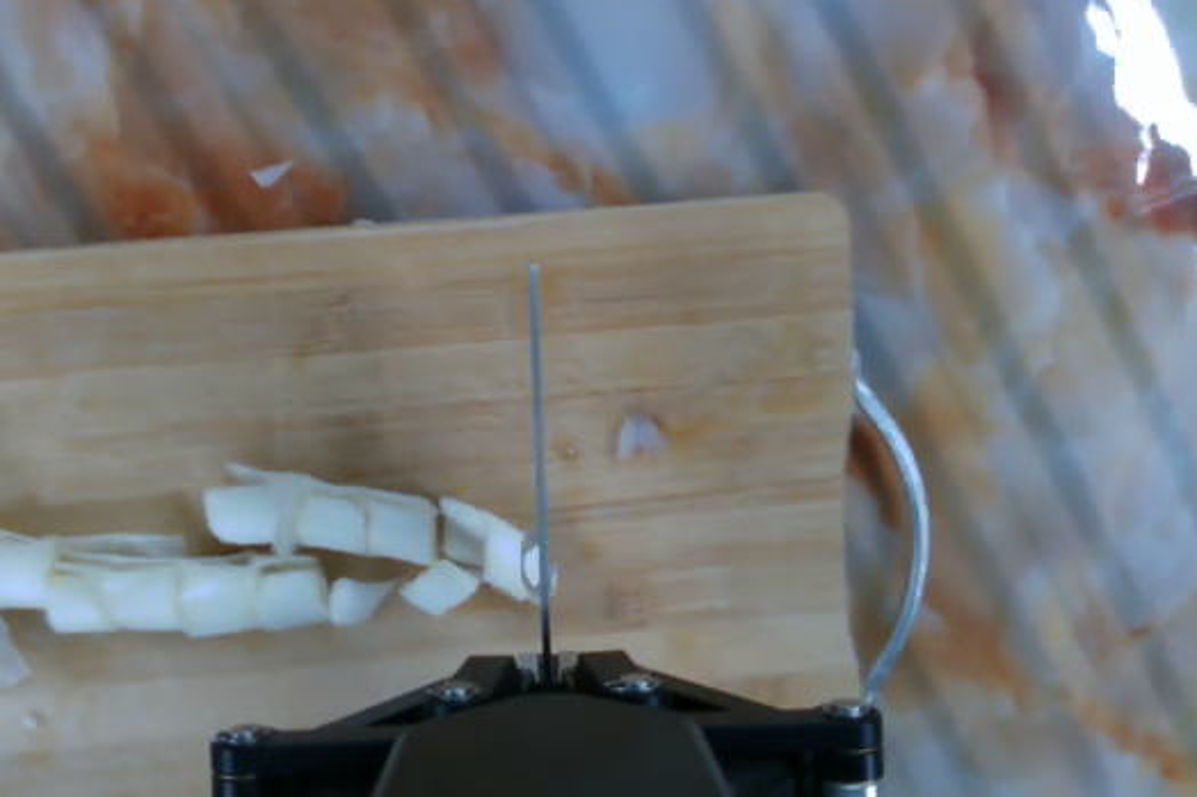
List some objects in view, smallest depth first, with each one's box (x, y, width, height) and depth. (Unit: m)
white vegetable piece: [46, 575, 71, 58]; 0.307 m
white vegetable piece: [98, 562, 85, 68]; 0.310 m
white vegetable piece: [178, 562, 80, 75]; 0.314 m
white vegetable piece: [203, 466, 233, 100]; 0.318 m
white vegetable piece: [254, 559, 75, 71]; 0.318 m
white vegetable piece: [57, 534, 130, 25]; 0.319 m
white vegetable piece: [329, 578, 68, 48]; 0.323 m
white vegetable piece: [400, 559, 82, 58]; 0.327 m
white vegetable piece: [617, 413, 52, 46]; 0.335 m

